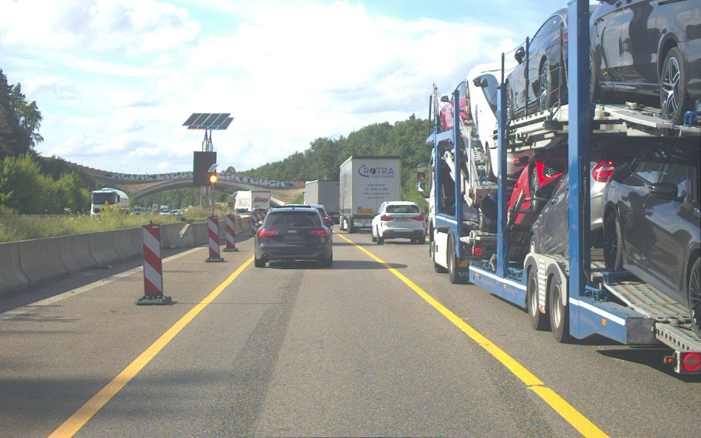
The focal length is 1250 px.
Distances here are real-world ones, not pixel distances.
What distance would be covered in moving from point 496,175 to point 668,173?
1123 centimetres

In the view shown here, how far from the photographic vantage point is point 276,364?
11764 millimetres

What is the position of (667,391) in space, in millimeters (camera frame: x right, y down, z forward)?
(2594, 1429, 10172)

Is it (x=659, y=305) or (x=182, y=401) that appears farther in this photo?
(x=659, y=305)

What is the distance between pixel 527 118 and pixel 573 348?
5.64m

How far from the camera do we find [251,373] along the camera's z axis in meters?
11.2

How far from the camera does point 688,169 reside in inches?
429

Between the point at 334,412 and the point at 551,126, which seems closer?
the point at 334,412

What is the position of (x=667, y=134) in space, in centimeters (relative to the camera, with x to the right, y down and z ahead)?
(254, -63, 994)

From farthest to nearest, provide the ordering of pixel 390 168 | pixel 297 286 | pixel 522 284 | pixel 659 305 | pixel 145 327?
pixel 390 168
pixel 297 286
pixel 522 284
pixel 145 327
pixel 659 305

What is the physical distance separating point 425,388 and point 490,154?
11749mm

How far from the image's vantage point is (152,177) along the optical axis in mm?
19076

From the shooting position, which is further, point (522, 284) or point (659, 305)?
point (522, 284)

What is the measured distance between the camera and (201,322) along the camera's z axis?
16017 mm

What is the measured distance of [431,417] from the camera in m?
8.95

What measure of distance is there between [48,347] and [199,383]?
3.31 meters

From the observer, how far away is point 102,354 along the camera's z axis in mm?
12638

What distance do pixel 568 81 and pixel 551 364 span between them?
427 cm

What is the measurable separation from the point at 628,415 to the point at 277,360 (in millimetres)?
4080

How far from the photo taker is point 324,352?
12.8m

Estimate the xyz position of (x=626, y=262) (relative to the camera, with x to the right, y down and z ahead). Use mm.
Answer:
(2816, 481, 12656)

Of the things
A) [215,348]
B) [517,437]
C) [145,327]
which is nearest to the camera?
[517,437]

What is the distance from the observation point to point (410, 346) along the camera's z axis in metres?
13.2
